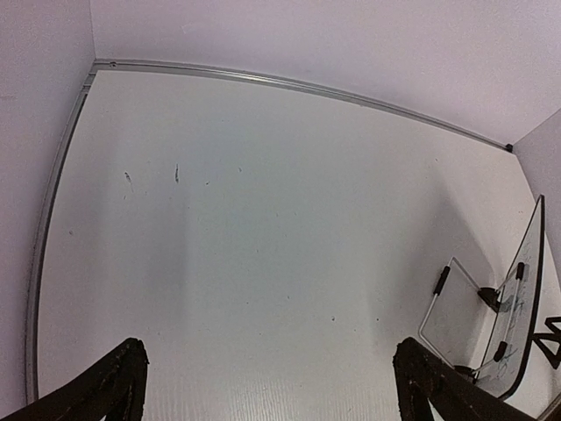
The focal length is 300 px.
In three-dimensional space, how far apart are the point at <264, 220> and the point at <194, 208>? Use a full sentence.

The actual distance between the point at <264, 220> and the point at <194, 208> is close to 0.088 m.

Give me the depth of the point at <176, 290>. Use a full sentence.

From where the picture was taken, the point at <176, 290> is about 0.305 m away.

How much distance lies between the point at <446, 354> and the point at <176, 290>, point to point? Use a full sentence.

The segment joining the point at <446, 354> and the point at <176, 290> has a length of 0.396 m.

Not the pixel distance, the real one: how far is the point at <156, 353> from the point at <139, 81>? Use a full sentence.

Taking depth into account, the point at <156, 353> and the point at <139, 81> are 0.390 m apart.

